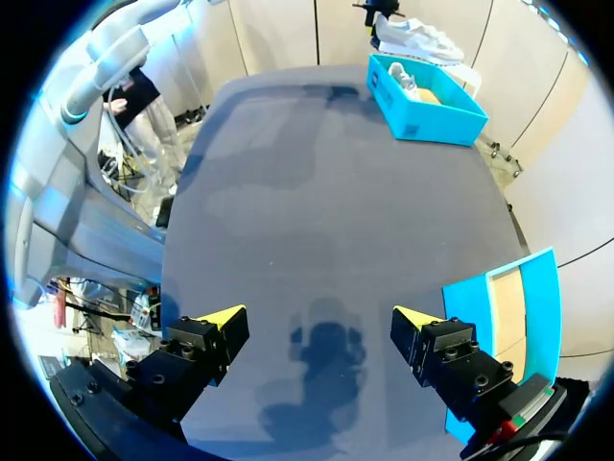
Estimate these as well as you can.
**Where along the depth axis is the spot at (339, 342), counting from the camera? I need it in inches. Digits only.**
13.1

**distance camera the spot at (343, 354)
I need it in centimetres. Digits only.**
32.4

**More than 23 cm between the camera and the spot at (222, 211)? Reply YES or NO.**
YES

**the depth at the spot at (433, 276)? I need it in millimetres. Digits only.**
367

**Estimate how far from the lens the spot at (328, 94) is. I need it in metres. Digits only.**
0.590

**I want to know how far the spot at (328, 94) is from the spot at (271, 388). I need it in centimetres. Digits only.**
85.6

